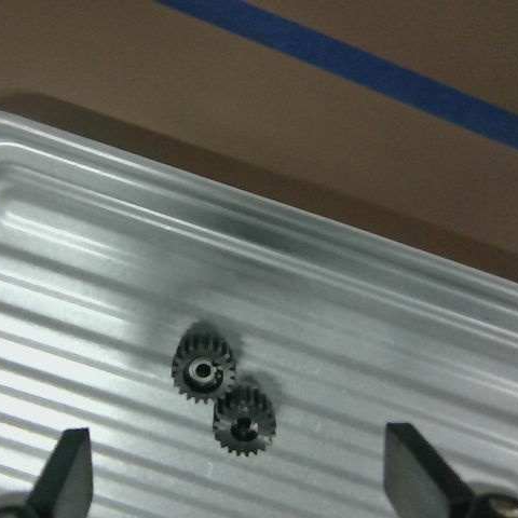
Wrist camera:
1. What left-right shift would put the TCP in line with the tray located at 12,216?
Roughly 75 millimetres left for the tray located at 12,216.
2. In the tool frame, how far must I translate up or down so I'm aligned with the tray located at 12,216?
For the arm to point straight at the tray located at 12,216, its up/down shift in the gripper frame is 71 millimetres up.
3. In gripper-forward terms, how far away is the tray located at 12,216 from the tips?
18 millimetres or so.
